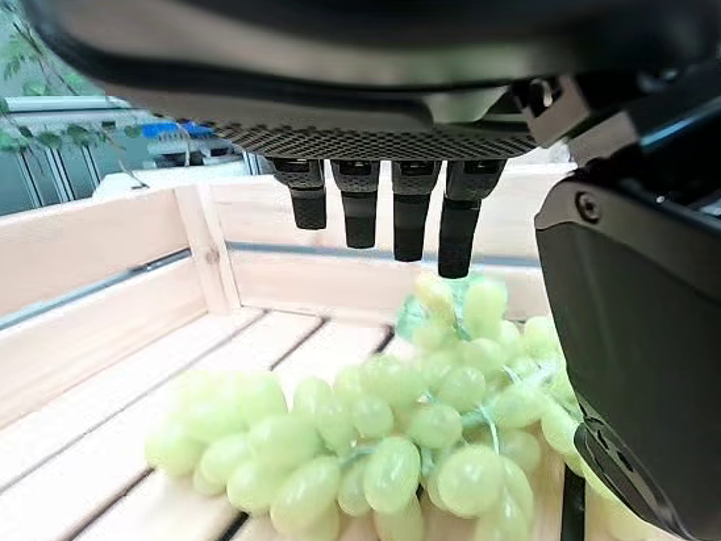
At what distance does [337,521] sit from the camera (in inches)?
6.78

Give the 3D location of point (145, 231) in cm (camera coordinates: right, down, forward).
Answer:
(-19.4, -3.6, 37.5)

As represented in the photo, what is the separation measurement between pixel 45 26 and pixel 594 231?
8.0 centimetres

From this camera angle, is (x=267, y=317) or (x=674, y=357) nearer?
(x=674, y=357)

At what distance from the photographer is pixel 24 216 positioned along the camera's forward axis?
30.3 centimetres

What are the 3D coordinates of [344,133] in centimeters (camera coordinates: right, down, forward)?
(-0.3, -2.7, 7.9)

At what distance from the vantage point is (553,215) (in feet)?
0.232

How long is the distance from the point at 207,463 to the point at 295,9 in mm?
211

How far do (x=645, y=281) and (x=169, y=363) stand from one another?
1.153 feet

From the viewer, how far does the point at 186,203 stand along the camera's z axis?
1.321 ft

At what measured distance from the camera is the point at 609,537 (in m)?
0.155

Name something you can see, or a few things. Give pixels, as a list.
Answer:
- green grapes [382,431]

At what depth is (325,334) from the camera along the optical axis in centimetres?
35.0

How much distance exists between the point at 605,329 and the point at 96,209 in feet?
1.253

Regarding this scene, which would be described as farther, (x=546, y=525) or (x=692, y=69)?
(x=546, y=525)

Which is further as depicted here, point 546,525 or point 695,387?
point 546,525

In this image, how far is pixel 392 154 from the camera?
0.086 meters

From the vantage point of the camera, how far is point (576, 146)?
6.3 cm
